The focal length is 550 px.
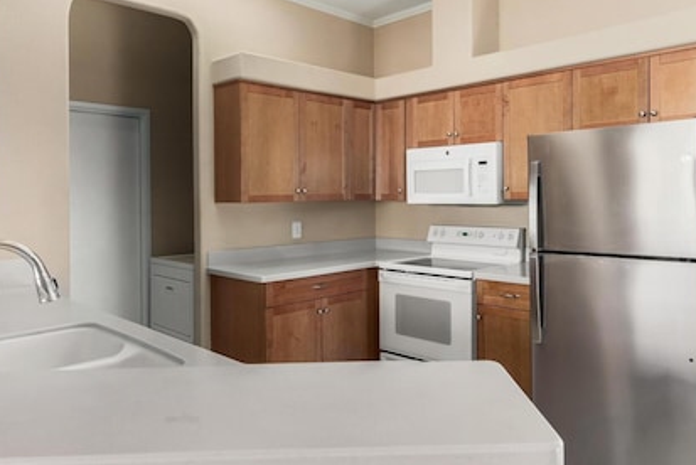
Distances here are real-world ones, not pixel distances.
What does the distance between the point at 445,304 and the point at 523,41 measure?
6.09ft

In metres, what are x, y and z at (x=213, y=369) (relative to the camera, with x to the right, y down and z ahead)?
(-0.17, 0.17, 0.71)

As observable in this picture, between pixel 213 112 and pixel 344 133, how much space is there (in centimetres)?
94

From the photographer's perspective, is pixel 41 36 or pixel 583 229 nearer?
pixel 583 229

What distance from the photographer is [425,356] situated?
11.3 ft

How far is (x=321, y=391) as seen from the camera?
62 centimetres

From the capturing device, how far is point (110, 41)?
13.8ft

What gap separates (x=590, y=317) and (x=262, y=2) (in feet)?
9.79

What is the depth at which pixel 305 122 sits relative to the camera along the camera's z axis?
377cm

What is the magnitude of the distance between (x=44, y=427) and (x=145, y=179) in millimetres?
4242

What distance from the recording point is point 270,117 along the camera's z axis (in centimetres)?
356

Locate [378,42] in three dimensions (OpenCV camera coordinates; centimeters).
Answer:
(27, -162, 458)

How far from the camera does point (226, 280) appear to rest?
3.53 meters

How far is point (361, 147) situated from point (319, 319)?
136 centimetres

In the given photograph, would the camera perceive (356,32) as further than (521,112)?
Yes

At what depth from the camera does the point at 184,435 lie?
521 mm

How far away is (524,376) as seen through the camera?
9.90 ft

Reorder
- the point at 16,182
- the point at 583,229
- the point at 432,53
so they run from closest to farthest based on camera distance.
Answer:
1. the point at 583,229
2. the point at 16,182
3. the point at 432,53

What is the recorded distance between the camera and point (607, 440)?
240 centimetres

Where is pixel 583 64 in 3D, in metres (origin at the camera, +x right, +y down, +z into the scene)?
(1.34, -0.95, 2.96)

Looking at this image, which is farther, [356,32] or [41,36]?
[356,32]

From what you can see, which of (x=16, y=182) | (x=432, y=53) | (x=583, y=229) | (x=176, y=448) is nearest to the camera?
(x=176, y=448)

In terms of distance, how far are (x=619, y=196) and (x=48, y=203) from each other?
2.82 m
